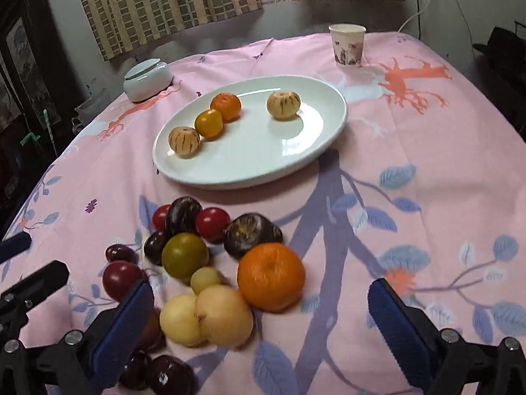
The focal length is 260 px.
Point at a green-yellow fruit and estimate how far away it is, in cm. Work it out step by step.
Location: (185, 256)
Endpoints: (168, 240), (198, 270)
Size in the image = sqrt((198 - 168)**2 + (270 - 240)**2) = 42 px
Actual size ~ 3.3 cm
Depth = focal length * actual size / size in the image = 260 * 3.3 / 42 = 20.4 cm
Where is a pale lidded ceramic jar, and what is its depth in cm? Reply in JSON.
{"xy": [148, 81], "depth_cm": 54.7}
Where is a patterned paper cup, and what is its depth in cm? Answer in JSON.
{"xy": [347, 44], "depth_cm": 39.0}
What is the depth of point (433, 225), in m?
0.185
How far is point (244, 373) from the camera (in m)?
0.151
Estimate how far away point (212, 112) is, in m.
0.325
